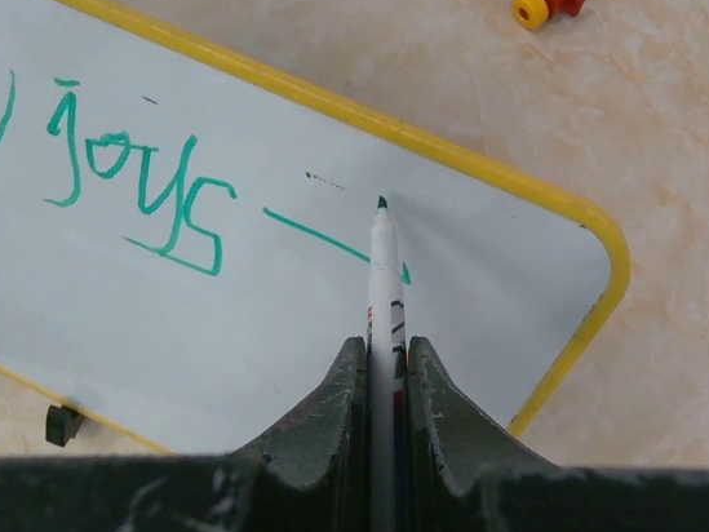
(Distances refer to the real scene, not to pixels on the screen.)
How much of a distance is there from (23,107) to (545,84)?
1.106ft

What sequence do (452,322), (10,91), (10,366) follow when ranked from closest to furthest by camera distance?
(452,322) < (10,91) < (10,366)

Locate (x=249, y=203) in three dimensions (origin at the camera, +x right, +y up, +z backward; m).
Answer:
(-0.039, 0.024, -0.215)

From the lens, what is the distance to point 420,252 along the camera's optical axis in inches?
7.71

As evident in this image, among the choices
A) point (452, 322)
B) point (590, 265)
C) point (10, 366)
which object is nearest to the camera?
point (590, 265)

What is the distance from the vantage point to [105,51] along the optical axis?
7.89 inches

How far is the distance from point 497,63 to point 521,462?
15.91 inches

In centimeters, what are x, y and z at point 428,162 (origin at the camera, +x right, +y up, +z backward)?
(2.3, 3.2, -17.4)

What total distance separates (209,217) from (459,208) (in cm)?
10.3

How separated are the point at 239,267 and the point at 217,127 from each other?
0.063 meters

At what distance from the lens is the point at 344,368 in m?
0.113

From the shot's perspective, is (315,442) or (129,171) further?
(129,171)

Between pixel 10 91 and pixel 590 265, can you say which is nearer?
pixel 590 265

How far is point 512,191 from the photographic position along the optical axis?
167mm

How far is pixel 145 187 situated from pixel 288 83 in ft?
0.286

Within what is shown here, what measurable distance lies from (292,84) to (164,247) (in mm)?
107

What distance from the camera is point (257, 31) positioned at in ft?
1.449

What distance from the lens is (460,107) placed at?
41.6 centimetres

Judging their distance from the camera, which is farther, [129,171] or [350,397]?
[129,171]

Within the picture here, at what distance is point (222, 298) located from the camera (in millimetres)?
256

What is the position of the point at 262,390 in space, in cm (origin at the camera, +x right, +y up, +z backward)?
(-4.6, -6.3, -28.8)

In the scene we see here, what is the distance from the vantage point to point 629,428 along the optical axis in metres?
0.369

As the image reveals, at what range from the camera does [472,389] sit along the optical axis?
226mm
